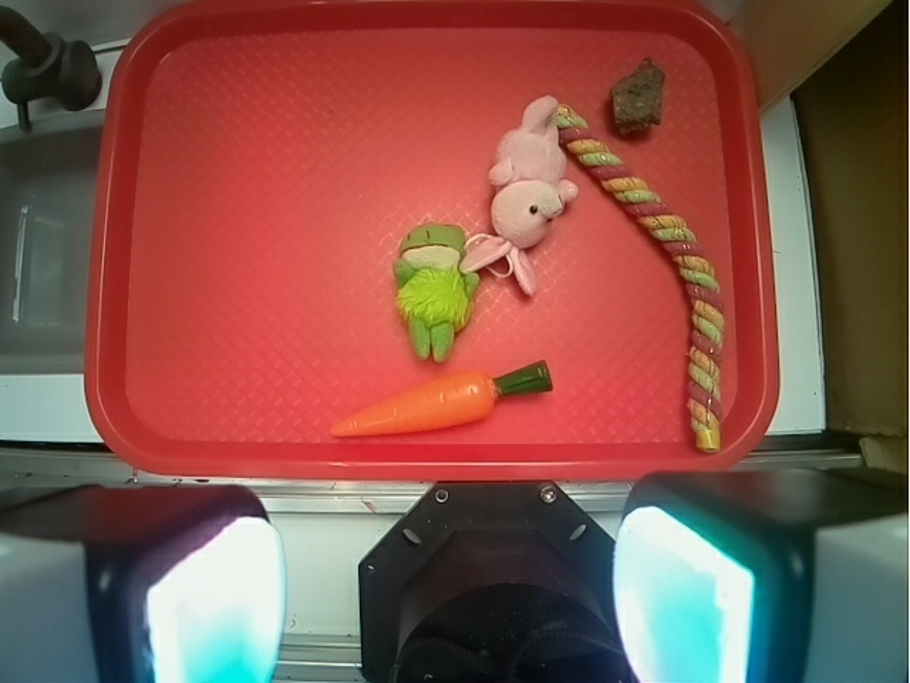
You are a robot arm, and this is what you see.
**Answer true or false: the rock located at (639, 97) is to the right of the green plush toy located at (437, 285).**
True

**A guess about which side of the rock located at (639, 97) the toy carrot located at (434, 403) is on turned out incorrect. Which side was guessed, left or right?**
Right

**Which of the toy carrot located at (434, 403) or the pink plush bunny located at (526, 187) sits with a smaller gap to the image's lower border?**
The toy carrot

